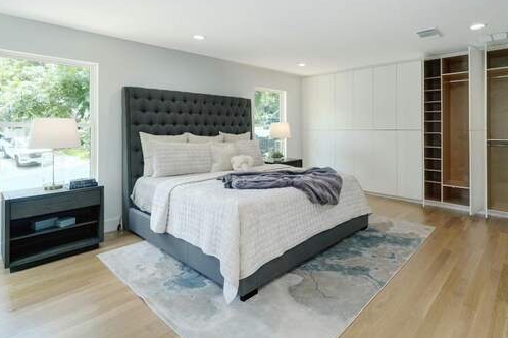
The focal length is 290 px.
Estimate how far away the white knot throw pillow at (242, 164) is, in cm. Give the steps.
Opposite edges: (230, 162), (254, 162)
True span ≈ 30.1 cm
Span in the image = 254 − 230 = 24 px
Distance = focal length × true span ÷ span in the image = 290 × 30.1 ÷ 24 = 363.7 cm
